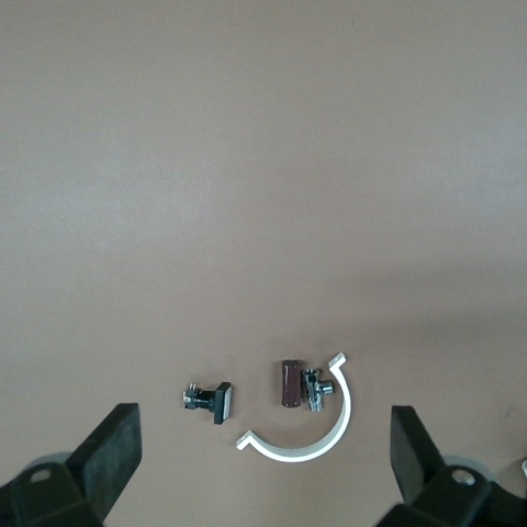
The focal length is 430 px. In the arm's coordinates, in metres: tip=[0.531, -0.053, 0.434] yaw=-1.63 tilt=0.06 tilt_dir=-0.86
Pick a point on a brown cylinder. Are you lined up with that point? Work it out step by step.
Brown cylinder: pixel (290, 367)
Going straight down, the gripper lands at: (273, 297)
Gap right in the picture: about 0.021 m
Gap up in the picture: about -0.095 m
Picture right, in the arm's axes = (cos(yaw), sin(yaw)) = (cos(-1.63), sin(-1.63)) = (-0.059, -0.998)
Picture up, in the arm's axes = (-sin(yaw), cos(yaw)) = (0.998, -0.059)
Move = gap right * picture right + gap up * picture up = 0.021 * (-0.059, -0.998) + (-0.095) * (0.998, -0.059) = (-0.096, -0.015) m
Goal = tip + move = (0.531, -0.053) + (-0.096, -0.015) = (0.435, -0.068) m
Distance to move = sqrt((-0.096)^2 + (-0.015)^2) = 0.097 m
Lined up (within 0.02 m)? 0.097 >= 0.02, so no
